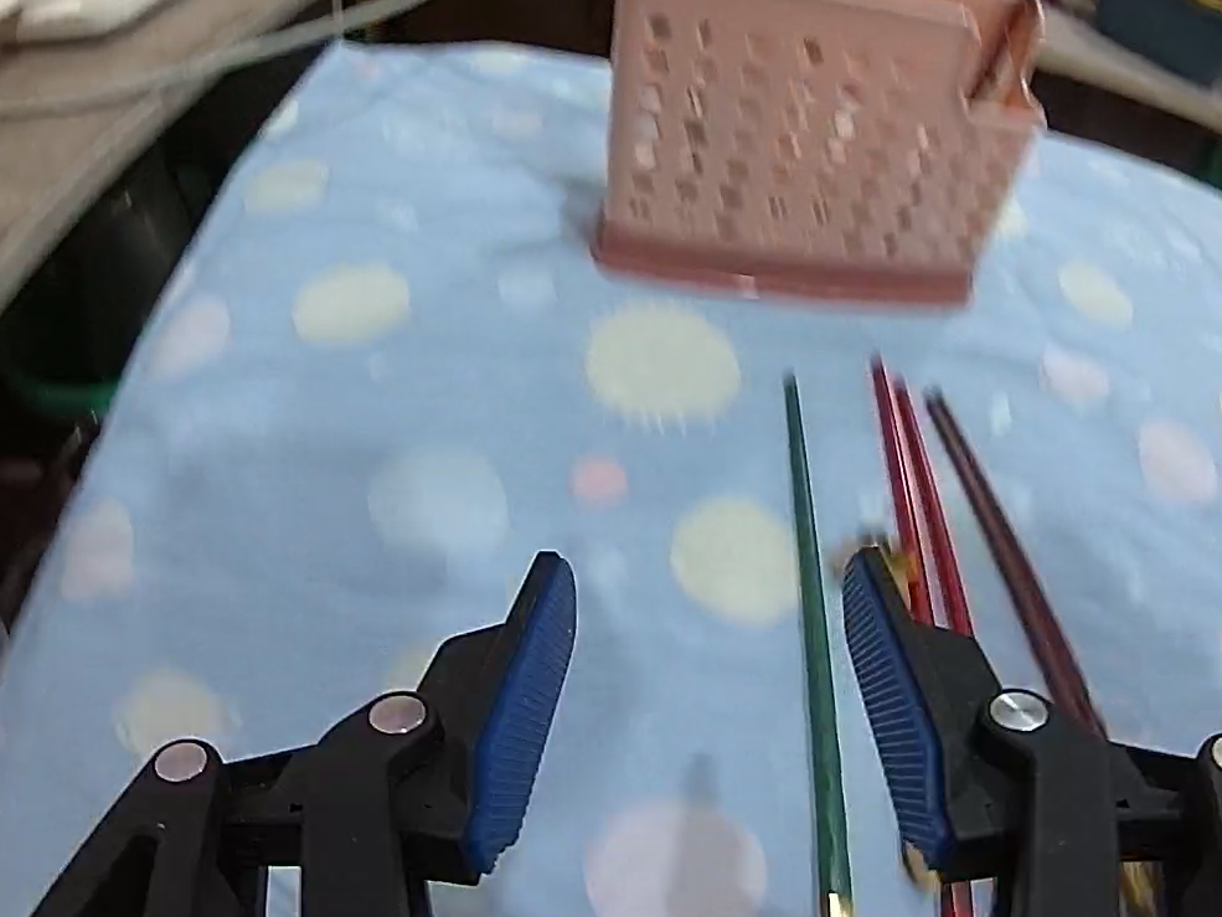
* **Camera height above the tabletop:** 22 cm
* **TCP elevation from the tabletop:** 10 cm
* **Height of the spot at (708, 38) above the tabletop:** 11 cm
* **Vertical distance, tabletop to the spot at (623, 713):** 0 cm
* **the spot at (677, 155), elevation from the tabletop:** 6 cm
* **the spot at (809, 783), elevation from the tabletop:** 0 cm
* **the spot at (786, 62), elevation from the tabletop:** 11 cm
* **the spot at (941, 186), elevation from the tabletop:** 7 cm
